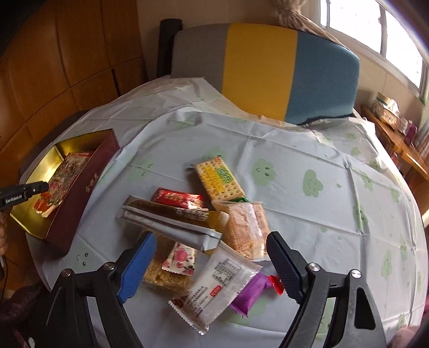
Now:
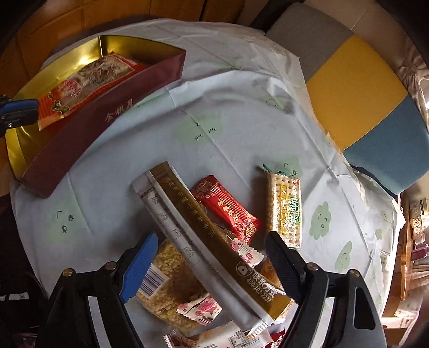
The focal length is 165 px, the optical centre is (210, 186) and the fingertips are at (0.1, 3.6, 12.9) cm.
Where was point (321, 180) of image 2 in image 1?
[246, 147]
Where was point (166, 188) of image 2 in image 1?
[137, 205]
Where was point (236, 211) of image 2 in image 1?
[179, 197]
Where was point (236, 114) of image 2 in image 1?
[162, 148]
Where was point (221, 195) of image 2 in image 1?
[165, 193]
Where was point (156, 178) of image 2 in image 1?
[128, 204]
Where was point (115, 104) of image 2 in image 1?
[88, 180]
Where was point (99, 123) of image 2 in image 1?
[84, 195]
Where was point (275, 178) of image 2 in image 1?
[199, 166]
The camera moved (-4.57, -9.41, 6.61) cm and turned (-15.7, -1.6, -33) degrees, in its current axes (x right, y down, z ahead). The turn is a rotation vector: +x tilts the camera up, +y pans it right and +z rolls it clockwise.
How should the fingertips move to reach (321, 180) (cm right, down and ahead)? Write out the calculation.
Same point in image 1: (246, 147)
Lens distortion: large, but it mostly cancels out here
Corrected for the turn = (246, 147) rotated by (15.7, 1.6, 33) degrees = (284, 128)
Disparity in y = 128 − 180 = -52 px
Pixels from centre = 128 − 186 = -58 px
Depth = (focal length × move down − pixels from centre × move ahead) ÷ disparity = (165 × (-9.41) − (-58) × 6.61) ÷ (-52) = (-1552.65 − (-383.38)) ÷ (-52) = -1169.27 ÷ (-52) = 22.5 cm
Right of the camera ≈ 18.2 cm
Down from the camera ≈ -1.1 cm
From the fingertips = (right, down, depth) − fingertips = (18.2, -1.1, 22.5) − (0.1, 3.6, 12.9) = (18.1, -4.7, 9.6) cm
Between the fingers? no
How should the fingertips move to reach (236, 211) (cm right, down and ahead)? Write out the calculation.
Same point in image 1: (179, 197)
Lens distortion: small
Corrected for the turn = (179, 197) rotated by (15.7, 1.6, 33) degrees = (195, 136)
Disparity in y = 136 − 211 = -75 px
Pixels from centre = 136 − 186 = -50 px
Depth = (focal length × move down − pixels from centre × move ahead) ÷ disparity = (165 × (-9.41) − (-50) × 6.61) ÷ (-75) = (-1552.65 − (-330.5)) ÷ (-75) = -1222.15 ÷ (-75) = 16.3 cm
Right of the camera = (x − centre x) × depth ÷ focal length = (236 − 210) × 16.3 ÷ 165 = 2.6 cm
Down from the camera = (y − centre y) × depth ÷ focal length = (211 − 186) × 16.3 ÷ 165 = 2.5 cm
From the fingertips = (right, down, depth) − fingertips = (2.6, 2.5, 16.3) − (0.1, 3.6, 12.9) = (2.5, -1.1, 3.4) cm
Between the fingers? no
